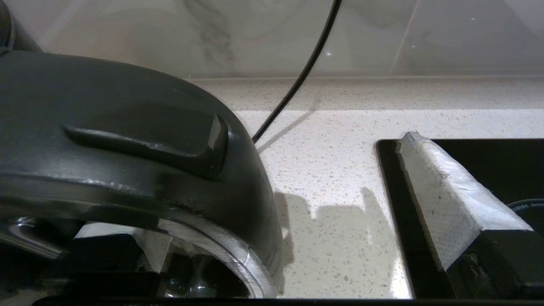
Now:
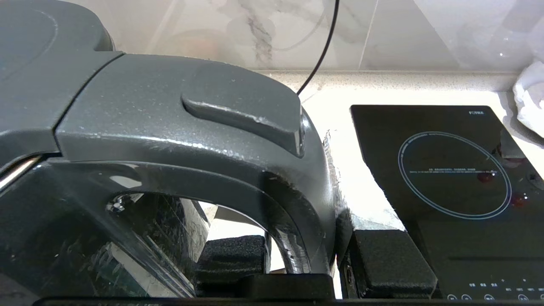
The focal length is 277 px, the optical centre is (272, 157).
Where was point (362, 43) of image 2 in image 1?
[403, 28]
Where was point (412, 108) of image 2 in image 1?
[488, 145]
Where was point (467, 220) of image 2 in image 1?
out of view
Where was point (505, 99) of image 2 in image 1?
out of view
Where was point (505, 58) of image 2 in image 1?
out of view
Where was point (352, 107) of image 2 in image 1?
[378, 143]
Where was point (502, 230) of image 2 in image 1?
out of view
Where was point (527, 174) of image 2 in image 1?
out of view
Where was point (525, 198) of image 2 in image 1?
out of view
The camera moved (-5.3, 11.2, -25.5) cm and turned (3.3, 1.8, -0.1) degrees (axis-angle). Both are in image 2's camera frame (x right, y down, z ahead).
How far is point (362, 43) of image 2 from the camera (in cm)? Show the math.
Match in image 1: (403, 28)
Lens distortion: small
Without the rotation = (403, 28) rotated by (-3.3, -1.8, 0.1) degrees = (390, 49)
Disparity in x = 390 - 362 = 28 px
Pixels from centre = 390 - 272 = 118 px
Depth = (focal length · move right - pixels from centre · move ahead) / disparity = (277 · (-5.3) - 118 · (-25.5)) / 28 = (-1468.1 - (-3009)) / 28 = 1540.9 / 28 = 55.0 cm
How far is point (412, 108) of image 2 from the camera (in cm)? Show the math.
Match in image 1: (488, 145)
Lens distortion: small
Without the rotation = (488, 145) rotated by (-3.3, -1.8, 0.1) degrees = (474, 161)
Disparity in x = 474 - 412 = 62 px
Pixels from centre = 474 - 272 = 202 px
Depth = (focal length · move right - pixels from centre · move ahead) / disparity = (277 · (-5.3) - 202 · (-25.5)) / 62 = (-1468.1 - (-5151)) / 62 = 3682.9 / 62 = 59.4 cm
